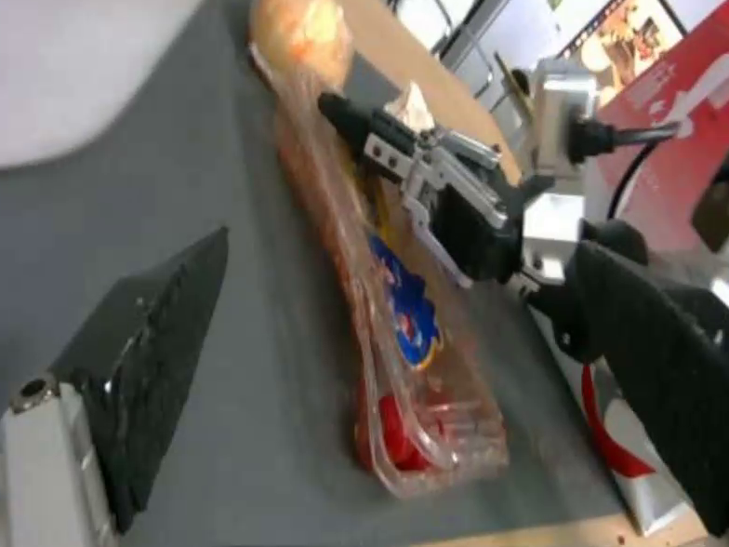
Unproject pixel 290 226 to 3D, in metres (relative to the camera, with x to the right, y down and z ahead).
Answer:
(-0.043, -0.021, 0.265)

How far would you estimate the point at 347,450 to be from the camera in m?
0.219

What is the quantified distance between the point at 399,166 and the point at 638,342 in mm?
168

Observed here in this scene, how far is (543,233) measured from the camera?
0.236 m

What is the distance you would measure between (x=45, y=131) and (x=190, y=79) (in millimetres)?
112

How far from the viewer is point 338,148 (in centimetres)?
25.9

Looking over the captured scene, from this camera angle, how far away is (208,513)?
160 millimetres

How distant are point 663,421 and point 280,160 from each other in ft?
0.777

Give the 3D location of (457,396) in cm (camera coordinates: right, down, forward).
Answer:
(4.9, 4.8, 23.7)

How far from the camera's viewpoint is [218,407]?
180 mm

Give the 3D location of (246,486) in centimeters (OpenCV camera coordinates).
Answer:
(-4.5, 6.1, 17.4)

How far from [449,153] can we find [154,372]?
19.6 cm

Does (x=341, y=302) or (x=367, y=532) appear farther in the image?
(x=341, y=302)

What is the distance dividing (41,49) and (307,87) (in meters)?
0.164

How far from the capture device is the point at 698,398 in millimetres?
84

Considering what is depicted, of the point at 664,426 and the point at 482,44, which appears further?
the point at 482,44

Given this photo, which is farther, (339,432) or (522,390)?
(522,390)

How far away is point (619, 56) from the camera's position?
144.7cm

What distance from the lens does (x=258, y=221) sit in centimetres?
24.8

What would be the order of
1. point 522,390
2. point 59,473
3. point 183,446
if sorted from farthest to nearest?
point 522,390, point 183,446, point 59,473

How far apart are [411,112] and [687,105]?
0.231 metres

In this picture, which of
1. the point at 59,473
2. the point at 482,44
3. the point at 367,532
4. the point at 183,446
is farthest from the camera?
the point at 482,44

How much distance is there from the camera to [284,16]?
295mm
